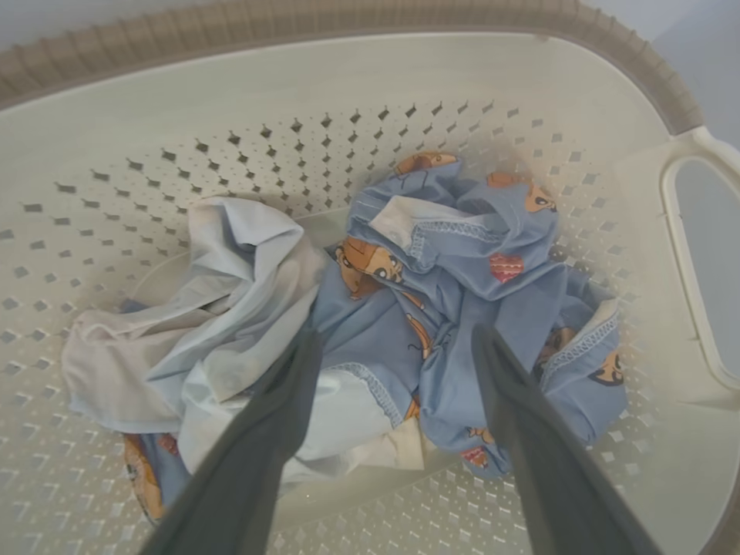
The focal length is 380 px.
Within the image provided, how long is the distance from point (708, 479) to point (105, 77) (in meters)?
0.251

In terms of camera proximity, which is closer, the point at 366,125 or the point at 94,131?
the point at 94,131

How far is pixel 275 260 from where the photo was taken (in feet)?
0.631

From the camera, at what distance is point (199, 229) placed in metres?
0.191

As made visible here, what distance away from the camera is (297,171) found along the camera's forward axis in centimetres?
18.0

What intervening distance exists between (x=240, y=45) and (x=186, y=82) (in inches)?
0.78

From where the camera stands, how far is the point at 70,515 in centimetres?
15.4

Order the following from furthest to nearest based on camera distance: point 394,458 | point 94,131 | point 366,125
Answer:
point 394,458 → point 366,125 → point 94,131

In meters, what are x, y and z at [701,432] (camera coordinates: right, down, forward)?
(0.135, 0.064, 0.142)

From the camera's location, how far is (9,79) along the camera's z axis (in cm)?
10.5

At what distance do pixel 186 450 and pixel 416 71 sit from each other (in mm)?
190

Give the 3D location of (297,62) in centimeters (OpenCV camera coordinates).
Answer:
(-2.3, -6.9, 12.2)

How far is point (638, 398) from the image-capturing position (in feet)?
0.549

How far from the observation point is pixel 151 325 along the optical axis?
18.4cm

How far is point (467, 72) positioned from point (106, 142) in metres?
0.127

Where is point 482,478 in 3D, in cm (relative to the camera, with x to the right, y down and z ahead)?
(6.4, 11.4, 21.3)

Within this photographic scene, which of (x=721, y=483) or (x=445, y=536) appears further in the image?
(x=445, y=536)

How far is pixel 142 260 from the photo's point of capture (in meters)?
0.190

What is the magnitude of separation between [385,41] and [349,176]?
3.03 inches

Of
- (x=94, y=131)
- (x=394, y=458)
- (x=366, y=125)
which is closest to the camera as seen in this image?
(x=94, y=131)

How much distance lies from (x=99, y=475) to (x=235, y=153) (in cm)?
15.2

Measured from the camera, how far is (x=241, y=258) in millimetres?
193

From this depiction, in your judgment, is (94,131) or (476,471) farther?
(476,471)
